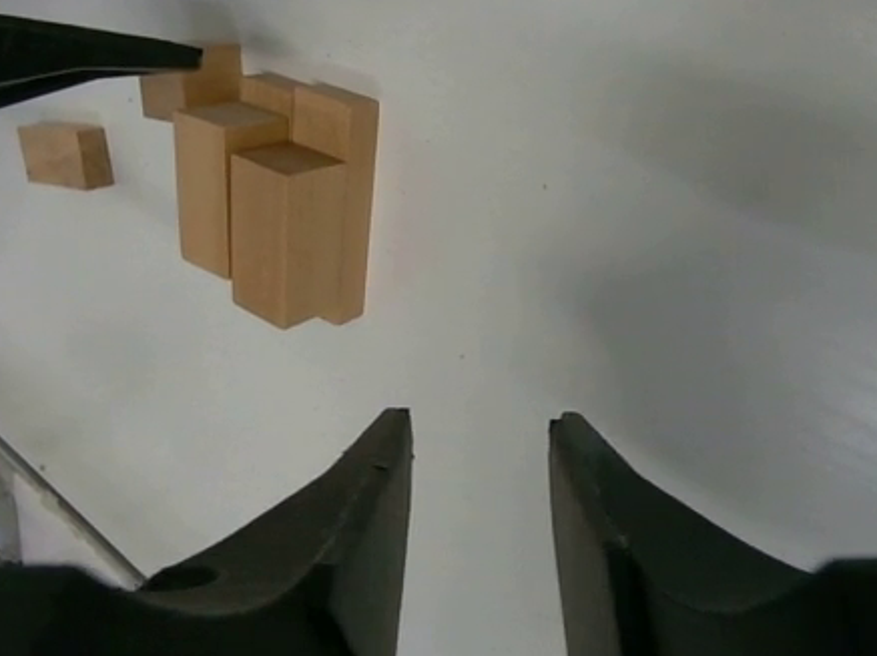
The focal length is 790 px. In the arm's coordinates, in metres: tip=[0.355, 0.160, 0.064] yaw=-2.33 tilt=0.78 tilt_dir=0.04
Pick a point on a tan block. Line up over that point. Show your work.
Tan block: at (67, 153)
Where the gripper would land: (654, 310)
Gap right in the image: about -0.260 m
Gap up in the image: about 0.023 m
Image right, in the arm's axes = (cos(yaw), sin(yaw)) = (cos(-2.33), sin(-2.33)) = (-0.688, -0.725)
Image up, in the arm's axes = (-sin(yaw), cos(yaw)) = (0.725, -0.688)
Move = gap right * image right + gap up * image up = -0.260 * (-0.688, -0.725) + 0.023 * (0.725, -0.688) = (0.196, 0.173) m
Goal = tip + move = (0.355, 0.160) + (0.196, 0.173) = (0.551, 0.333) m
Distance to move = sqrt(0.196^2 + 0.173^2) = 0.261 m
Lined up before moving (within 0.02 m)? 0.261 >= 0.02, so no
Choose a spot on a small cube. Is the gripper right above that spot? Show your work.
Small cube: at (161, 93)
Where the gripper would land: (654, 310)
Gap right in the image: about -0.168 m
Gap up in the image: about 0.052 m
Image right, in the arm's axes = (cos(yaw), sin(yaw)) = (cos(-2.33), sin(-2.33)) = (-0.688, -0.725)
Image up, in the arm's axes = (-sin(yaw), cos(yaw)) = (0.725, -0.688)
Move = gap right * image right + gap up * image up = -0.168 * (-0.688, -0.725) + 0.052 * (0.725, -0.688) = (0.153, 0.086) m
Goal = tip + move = (0.355, 0.160) + (0.153, 0.086) = (0.508, 0.246) m
Distance to move = sqrt(0.153^2 + 0.086^2) = 0.176 m
Lined up (within 0.02 m)? 0.176 >= 0.02, so no
